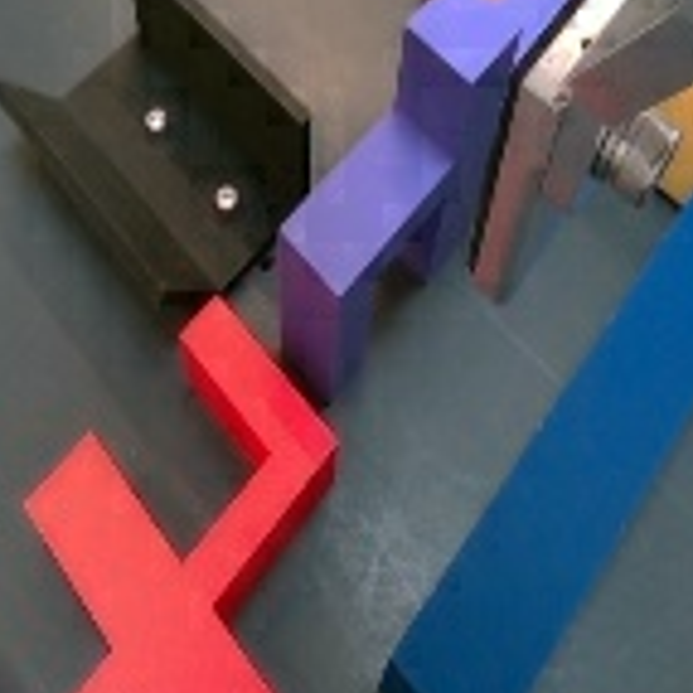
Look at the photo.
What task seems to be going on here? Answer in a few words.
Handling or assembling shaped blocks
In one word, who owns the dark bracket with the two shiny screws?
Unknown
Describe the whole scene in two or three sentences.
Several angular, brightly coloured pieces sit on or above a grey surface: a branching red one, a stepped purple one and a long blue bar. A dark angled bracket with two shiny screw heads is at the upper left. Metallic parts are visible at the upper right.
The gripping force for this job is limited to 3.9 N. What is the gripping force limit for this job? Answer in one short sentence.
The gripping force limit is 3.9 N.
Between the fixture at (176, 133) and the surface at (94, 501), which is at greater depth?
the fixture at (176, 133)
